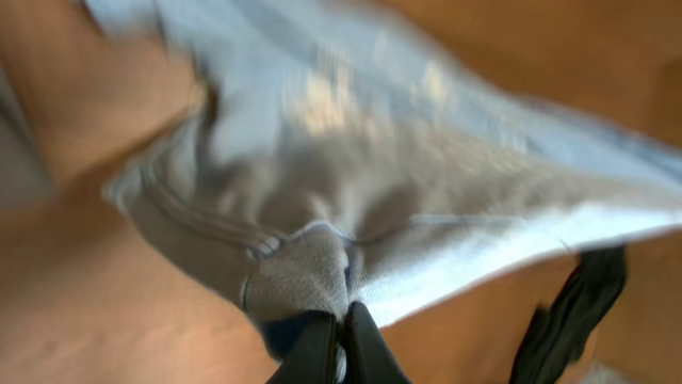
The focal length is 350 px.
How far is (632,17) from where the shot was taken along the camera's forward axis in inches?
26.51

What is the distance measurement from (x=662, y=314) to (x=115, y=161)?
1.103 metres

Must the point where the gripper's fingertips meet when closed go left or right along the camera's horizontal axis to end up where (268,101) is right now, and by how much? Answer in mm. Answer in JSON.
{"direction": "left", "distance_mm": 66}

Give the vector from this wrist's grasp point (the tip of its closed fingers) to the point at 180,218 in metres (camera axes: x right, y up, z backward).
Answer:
(-0.130, 0.013, -0.185)

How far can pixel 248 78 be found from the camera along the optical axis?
305 millimetres

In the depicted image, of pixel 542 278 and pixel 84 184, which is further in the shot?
pixel 542 278

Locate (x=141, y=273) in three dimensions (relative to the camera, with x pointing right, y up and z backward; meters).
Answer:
(-0.171, -0.068, -0.293)

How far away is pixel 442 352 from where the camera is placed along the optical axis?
0.543 metres

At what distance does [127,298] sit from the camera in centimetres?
29.0

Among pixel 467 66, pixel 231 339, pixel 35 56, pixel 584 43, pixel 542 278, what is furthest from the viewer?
pixel 542 278

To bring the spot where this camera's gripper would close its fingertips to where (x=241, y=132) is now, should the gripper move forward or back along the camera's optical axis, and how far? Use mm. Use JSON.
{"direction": "forward", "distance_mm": 210}

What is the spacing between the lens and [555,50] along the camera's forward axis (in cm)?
56.0

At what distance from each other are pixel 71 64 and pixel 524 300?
73.8 cm

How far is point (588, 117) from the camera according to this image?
2.162ft

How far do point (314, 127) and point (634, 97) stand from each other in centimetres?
80.0

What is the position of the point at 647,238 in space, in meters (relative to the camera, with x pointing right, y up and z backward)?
(0.716, -0.106, -0.803)

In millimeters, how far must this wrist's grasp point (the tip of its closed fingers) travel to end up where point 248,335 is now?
301

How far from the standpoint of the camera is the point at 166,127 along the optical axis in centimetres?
28.3

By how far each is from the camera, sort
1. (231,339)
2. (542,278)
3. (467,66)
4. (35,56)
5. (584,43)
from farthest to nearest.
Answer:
(542,278)
(584,43)
(467,66)
(231,339)
(35,56)

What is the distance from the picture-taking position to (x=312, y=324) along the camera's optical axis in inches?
2.96

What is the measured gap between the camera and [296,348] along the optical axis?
6.5 cm

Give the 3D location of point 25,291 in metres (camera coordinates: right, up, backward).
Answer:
(-0.234, -0.073, -0.253)

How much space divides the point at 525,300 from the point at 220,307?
57.5 cm

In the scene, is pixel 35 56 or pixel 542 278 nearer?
pixel 35 56

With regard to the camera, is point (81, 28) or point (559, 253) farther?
point (559, 253)

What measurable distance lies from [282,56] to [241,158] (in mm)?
101
